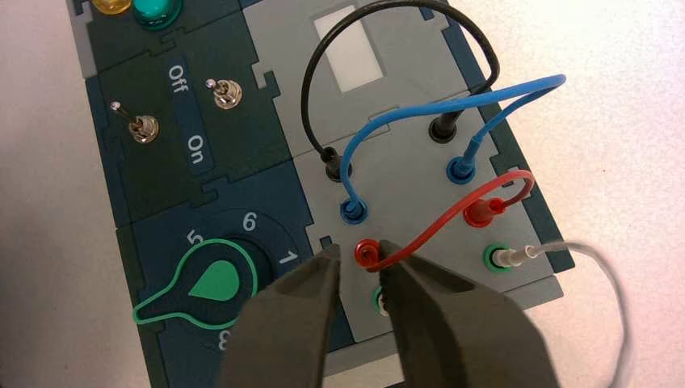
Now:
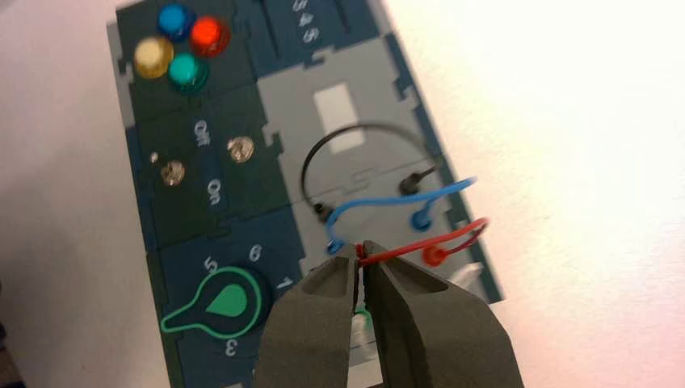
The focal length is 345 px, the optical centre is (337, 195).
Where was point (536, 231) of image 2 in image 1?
[593, 187]
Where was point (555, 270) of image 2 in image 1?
[619, 232]
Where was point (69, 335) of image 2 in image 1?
[47, 331]
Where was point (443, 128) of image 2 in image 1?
hidden
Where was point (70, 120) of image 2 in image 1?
[36, 87]
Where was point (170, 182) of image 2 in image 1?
[141, 139]
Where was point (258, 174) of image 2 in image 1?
[250, 123]
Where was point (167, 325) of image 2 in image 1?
[141, 315]
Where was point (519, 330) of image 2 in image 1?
[577, 306]
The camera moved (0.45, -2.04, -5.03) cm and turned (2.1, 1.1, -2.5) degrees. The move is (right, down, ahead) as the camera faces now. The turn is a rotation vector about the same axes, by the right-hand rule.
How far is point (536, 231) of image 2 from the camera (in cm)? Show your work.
Match in image 1: (593, 187)
Lens distortion: small
Corrected for the turn = (593, 187) rotated by (-2.1, -1.1, 2.5) degrees = (583, 211)
Shift in x = 583 − 536 = 47 px
Pixels from centre = 583 − 337 = 246 px
Depth = (focal length × move right − pixels from centre × move ahead) ÷ shift = (345 × 0.45 − 246 × (-5.03)) ÷ 47 = (155.25 − (-1237.38)) ÷ 47 = 1392.63 ÷ 47 = 29.6 cm
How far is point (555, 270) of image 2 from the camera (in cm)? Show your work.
Match in image 1: (619, 232)
Lens distortion: small
Corrected for the turn = (619, 232) rotated by (-2.1, -1.1, 2.5) degrees = (607, 256)
Shift in x = 607 − 555 = 52 px
Pixels from centre = 607 − 337 = 270 px
Depth = (focal length × move right − pixels from centre × move ahead) ÷ shift = (345 × 0.45 − 270 × (-5.03)) ÷ 52 = (155.25 − (-1358.1)) ÷ 52 = 1513.35 ÷ 52 = 29.1 cm
